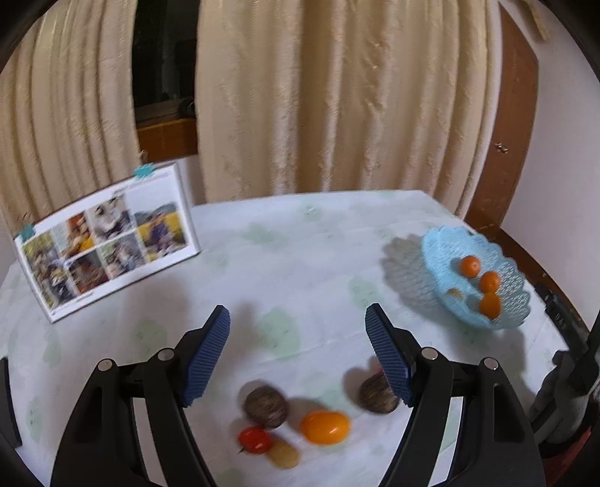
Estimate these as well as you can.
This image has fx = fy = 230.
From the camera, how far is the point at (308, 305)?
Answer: Its depth is about 274mm.
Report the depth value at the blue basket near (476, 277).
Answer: Its depth is about 307mm.
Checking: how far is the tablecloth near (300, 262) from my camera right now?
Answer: I'd estimate 333mm.
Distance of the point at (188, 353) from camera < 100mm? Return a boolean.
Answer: true
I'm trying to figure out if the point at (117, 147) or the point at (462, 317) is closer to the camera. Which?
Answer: Looks like the point at (462, 317).
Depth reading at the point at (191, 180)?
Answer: Around 636mm.
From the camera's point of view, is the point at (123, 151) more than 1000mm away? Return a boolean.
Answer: false
